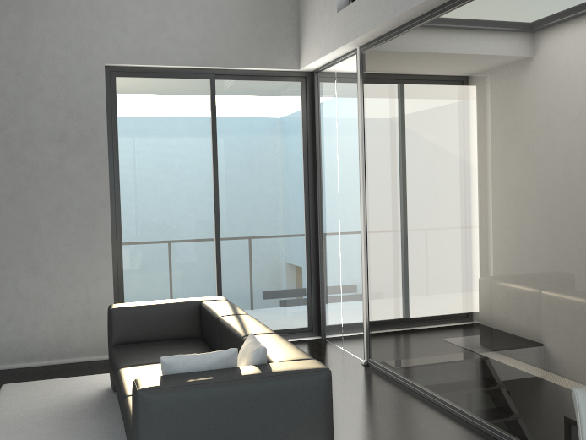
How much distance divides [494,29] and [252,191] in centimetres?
368

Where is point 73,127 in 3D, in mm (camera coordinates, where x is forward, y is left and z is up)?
(6880, 1966, 829)

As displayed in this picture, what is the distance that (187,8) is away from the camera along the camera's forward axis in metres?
7.12

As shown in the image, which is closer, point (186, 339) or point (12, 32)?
point (186, 339)

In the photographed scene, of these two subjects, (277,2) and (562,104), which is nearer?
(562,104)

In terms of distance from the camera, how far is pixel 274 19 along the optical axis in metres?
7.36

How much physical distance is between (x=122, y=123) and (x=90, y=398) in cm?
264

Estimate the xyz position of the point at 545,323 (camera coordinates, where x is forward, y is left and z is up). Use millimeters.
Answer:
(3887, -1333, -545)

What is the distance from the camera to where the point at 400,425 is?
4736 millimetres

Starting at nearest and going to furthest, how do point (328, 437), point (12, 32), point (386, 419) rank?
point (328, 437), point (386, 419), point (12, 32)

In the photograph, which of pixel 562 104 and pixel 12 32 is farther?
pixel 12 32

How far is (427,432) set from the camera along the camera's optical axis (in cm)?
457

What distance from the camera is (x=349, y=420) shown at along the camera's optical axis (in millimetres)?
4888

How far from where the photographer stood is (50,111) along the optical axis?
682 centimetres

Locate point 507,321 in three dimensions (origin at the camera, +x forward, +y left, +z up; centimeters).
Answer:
(424, -123, -58)

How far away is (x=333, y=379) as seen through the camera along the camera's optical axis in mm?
5939

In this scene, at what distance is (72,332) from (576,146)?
496 cm

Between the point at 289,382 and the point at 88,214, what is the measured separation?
3972mm

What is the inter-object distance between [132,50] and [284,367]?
171 inches

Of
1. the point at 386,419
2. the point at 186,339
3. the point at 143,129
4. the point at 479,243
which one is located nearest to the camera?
the point at 479,243

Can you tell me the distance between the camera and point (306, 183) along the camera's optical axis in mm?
7635

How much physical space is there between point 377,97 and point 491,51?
172 cm

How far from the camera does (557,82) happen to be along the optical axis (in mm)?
3702
